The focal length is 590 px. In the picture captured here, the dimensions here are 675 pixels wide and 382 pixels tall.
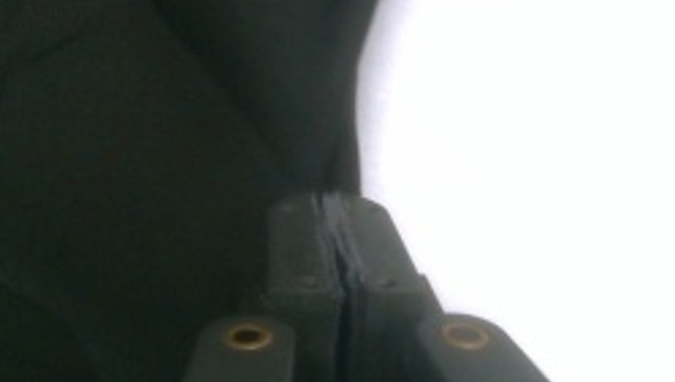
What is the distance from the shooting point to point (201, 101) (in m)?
0.152

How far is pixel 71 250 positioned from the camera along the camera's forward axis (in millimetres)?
151

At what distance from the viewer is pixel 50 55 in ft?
0.490

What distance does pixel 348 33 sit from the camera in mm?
135

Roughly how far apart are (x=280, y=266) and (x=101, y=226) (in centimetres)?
8.8

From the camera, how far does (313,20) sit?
0.138 m

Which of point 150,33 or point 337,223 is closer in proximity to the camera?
point 337,223

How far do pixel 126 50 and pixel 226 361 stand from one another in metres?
0.111

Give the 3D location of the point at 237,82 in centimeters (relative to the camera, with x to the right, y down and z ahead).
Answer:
(-2.6, -2.7, 14.8)

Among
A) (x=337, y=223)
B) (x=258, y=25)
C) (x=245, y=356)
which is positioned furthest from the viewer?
(x=258, y=25)

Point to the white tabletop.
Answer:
(619, 120)

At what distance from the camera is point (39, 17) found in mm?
149

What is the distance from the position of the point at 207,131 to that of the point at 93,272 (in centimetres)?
4.9

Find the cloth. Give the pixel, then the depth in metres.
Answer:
(6, 90), 0.150 metres

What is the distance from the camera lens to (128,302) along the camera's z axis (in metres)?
0.150

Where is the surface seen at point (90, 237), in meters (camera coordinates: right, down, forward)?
(-0.066, 0.012, 0.151)

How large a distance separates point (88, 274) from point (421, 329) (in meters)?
0.110

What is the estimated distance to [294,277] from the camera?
7.9 centimetres

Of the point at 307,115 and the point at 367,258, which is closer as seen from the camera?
the point at 367,258
